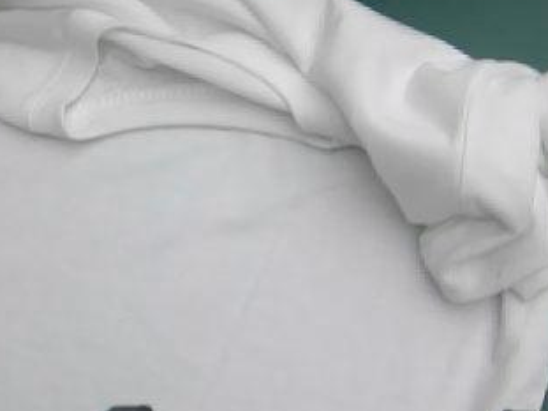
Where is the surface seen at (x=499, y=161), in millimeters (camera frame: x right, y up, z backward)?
(112, 22, -428)

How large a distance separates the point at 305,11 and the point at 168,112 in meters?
0.10

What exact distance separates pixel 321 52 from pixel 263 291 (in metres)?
0.14

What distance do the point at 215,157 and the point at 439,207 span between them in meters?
0.13

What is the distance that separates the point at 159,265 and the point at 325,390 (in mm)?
112

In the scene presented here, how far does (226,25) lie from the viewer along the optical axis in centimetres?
51.3

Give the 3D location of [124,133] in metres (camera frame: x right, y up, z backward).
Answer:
(-0.084, 0.041, -0.498)

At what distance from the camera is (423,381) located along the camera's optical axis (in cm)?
41.4

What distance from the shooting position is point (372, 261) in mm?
443

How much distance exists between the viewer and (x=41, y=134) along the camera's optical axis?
50.2 centimetres

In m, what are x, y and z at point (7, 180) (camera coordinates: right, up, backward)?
(-0.147, 0.013, -0.492)

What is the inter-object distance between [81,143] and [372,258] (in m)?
0.18

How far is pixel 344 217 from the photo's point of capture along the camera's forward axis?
458mm

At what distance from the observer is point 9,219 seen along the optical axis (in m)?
0.48

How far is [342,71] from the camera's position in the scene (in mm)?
478

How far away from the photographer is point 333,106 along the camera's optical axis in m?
0.48

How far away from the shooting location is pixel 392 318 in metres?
0.43

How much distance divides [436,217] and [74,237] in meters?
0.19
